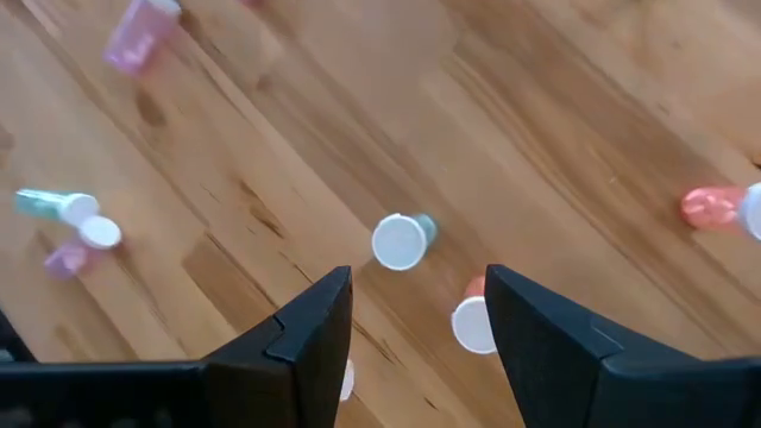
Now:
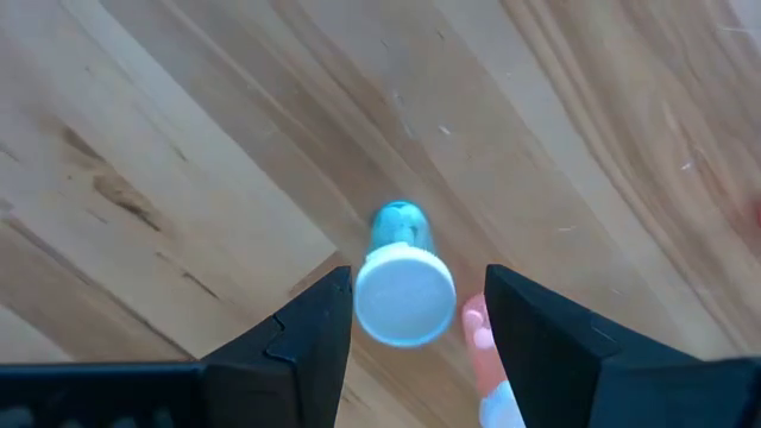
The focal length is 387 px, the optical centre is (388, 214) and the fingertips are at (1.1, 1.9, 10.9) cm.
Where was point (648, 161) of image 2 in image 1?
[584, 179]
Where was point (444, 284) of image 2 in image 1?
[417, 232]
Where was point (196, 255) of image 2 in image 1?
[300, 252]
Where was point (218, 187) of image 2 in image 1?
[315, 210]
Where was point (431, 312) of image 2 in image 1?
[414, 249]
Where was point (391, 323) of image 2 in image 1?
[392, 255]
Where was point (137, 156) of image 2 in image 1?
[274, 193]
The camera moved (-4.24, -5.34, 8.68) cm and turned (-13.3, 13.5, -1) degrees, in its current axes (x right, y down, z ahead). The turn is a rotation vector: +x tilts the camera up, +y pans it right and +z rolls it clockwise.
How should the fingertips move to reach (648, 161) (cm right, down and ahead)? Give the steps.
Same point in image 1: (584, 179)
Lens distortion: small
Without the rotation = (584, 179) rotated by (13.3, -13.5, 1) degrees = (487, 94)
Parallax in x = 487 − 648 = -161 px
Pixels from centre = 487 − 388 = 99 px
Depth = (focal length × move right − pixels from centre × move ahead) / parallax = (387 × (-4.24) − 99 × 8.68) / (-161) = (-1640.88 − 859.32) / (-161) = -2500.2 / (-161) = 15.5 cm
Right of the camera = (x − centre x) × depth / focal length = (648 − 388) × 15.5 / 387 = 10.4 cm
Down from the camera = (y − centre y) × depth / focal length = (161 − 214) × 15.5 / 387 = -2.1 cm
From the fingertips = (right, down, depth) − fingertips = (10.4, -2.1, 15.5) − (1.1, 1.9, 10.9) = (9.3, -4.0, 4.6) cm
Between the fingers? no
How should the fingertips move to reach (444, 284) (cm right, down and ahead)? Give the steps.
Same point in image 1: (417, 232)
Lens distortion: small
Without the rotation = (417, 232) rotated by (13.3, -13.5, 1) degrees = (325, 140)
Parallax in y = 140 − 284 = -144 px
Pixels from centre = 140 − 214 = -74 px
Depth = (focal length × move down − pixels from centre × move ahead) / parallax = (387 × (-5.34) − (-74) × 8.68) / (-144) = (-2066.58 − (-642.32)) / (-144) = -1424.26 / (-144) = 9.9 cm
Right of the camera = (x − centre x) × depth / focal length = (444 − 388) × 9.9 / 387 = 1.4 cm
Down from the camera = (y − centre y) × depth / focal length = (284 − 214) × 9.9 / 387 = 1.8 cm
From the fingertips = (right, down, depth) − fingertips = (1.4, 1.8, 9.9) − (1.1, 1.9, 10.9) = (0.3, -0.1, -1.0) cm
Between the fingers? yes
